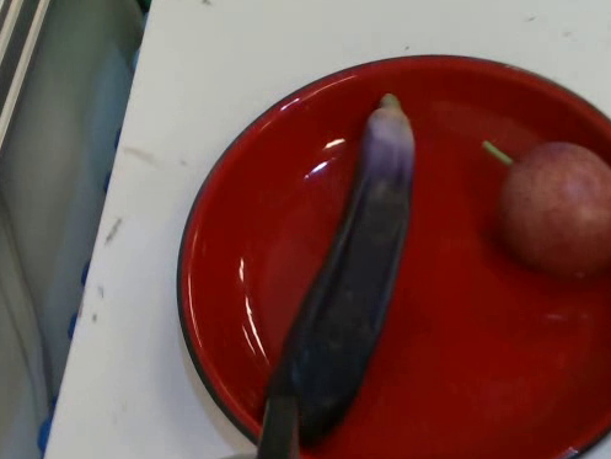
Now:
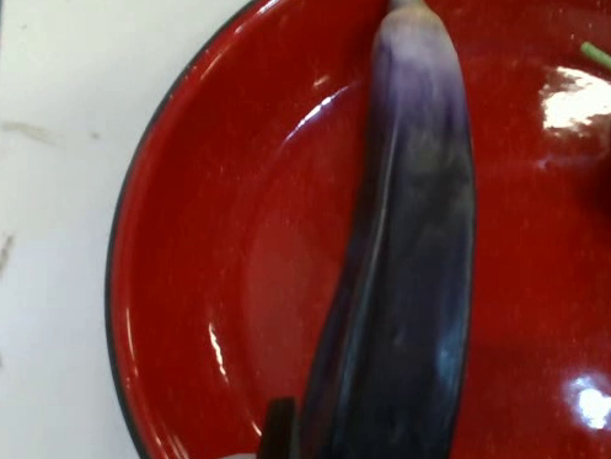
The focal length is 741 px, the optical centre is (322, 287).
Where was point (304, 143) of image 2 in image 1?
[314, 182]
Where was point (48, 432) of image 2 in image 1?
[128, 340]
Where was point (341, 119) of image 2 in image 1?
[340, 171]
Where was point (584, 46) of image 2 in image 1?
[484, 143]
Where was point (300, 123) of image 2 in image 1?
[313, 170]
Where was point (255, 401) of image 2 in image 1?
[259, 334]
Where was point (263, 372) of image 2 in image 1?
[267, 318]
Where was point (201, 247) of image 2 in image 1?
[240, 237]
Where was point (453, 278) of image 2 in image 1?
[385, 266]
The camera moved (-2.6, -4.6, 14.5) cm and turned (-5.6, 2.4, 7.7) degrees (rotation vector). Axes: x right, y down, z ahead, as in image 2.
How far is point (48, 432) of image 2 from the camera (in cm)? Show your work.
In image 1: (128, 340)
Lens distortion: small
Corrected for the turn = (128, 340) rotated by (5.6, -2.4, -7.7) degrees = (99, 296)
Disparity in y = 296 - 432 = -136 px
Pixels from centre = 296 - 287 = 9 px
Depth = (focal length * move down - pixels from centre * move ahead) / disparity = (741 * (-4.6) - 9 * 14.5) / (-136) = (-3408.6 - 130.5) / (-136) = -3539.1 / (-136) = 26.0 cm
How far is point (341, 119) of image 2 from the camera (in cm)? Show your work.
In image 1: (340, 171)
Lens distortion: small
Corrected for the turn = (340, 171) rotated by (5.6, -2.4, -7.7) degrees = (288, 96)
Disparity in x = 288 - 341 = -53 px
Pixels from centre = 288 - 322 = -34 px
Depth = (focal length * move right - pixels from centre * move ahead) / disparity = (741 * (-2.6) - (-34) * 14.5) / (-53) = (-1926.6 - (-493)) / (-53) = -1433.6 / (-53) = 27.0 cm
